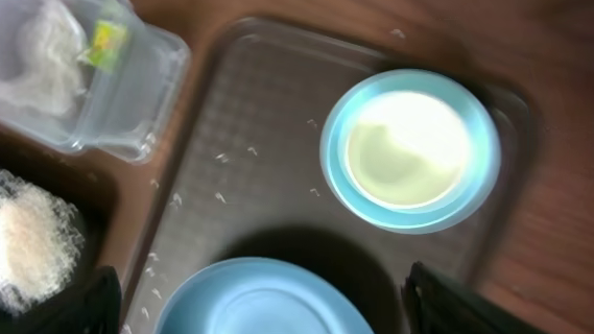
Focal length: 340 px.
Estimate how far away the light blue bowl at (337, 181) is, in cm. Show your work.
Actual span ~ 12.1 cm
Edge pixels: (351, 211), (470, 92)
Apparent span = sqrt((470 - 351)**2 + (211 - 92)**2) = 168 px
Distance from the camera = focal length * actual span / apparent span = 340 * 12.1 / 168 = 24.5 cm
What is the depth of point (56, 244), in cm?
38.7
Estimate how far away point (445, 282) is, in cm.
7.8
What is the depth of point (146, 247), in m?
0.359
